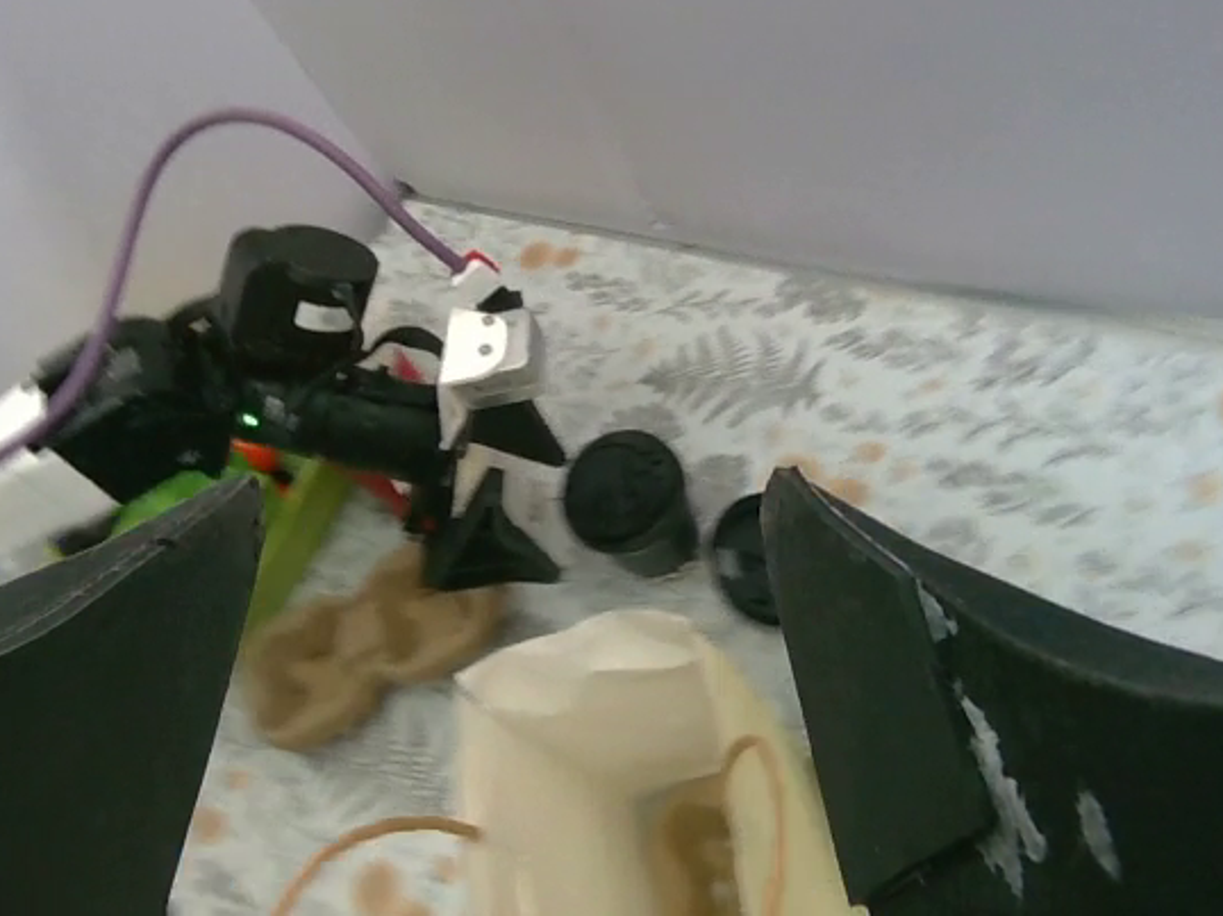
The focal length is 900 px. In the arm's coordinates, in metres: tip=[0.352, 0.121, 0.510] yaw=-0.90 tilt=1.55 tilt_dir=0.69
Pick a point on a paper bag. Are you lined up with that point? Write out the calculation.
Paper bag: pixel (594, 717)
Going straight down, the gripper lands at: (902, 912)
Gap right in the image ≈ -0.100 m
Gap up in the image ≈ 0.063 m
Image right, in the arm's axes = (cos(yaw), sin(yaw)) = (cos(-0.90), sin(-0.90)) = (0.622, -0.783)
Image up, in the arm's axes = (-sin(yaw), cos(yaw)) = (0.783, 0.622)
Move = gap right × image right + gap up × image up = -0.100 × (0.622, -0.783) + 0.063 × (0.783, 0.622) = (-0.013, 0.117) m
Goal = tip + move = (0.352, 0.121) + (-0.013, 0.117) = (0.339, 0.238) m
Distance to move = √((-0.013)² + 0.117²) = 0.118 m
Lined up (within 0.02 m)? 0.118 ≥ 0.02, so no
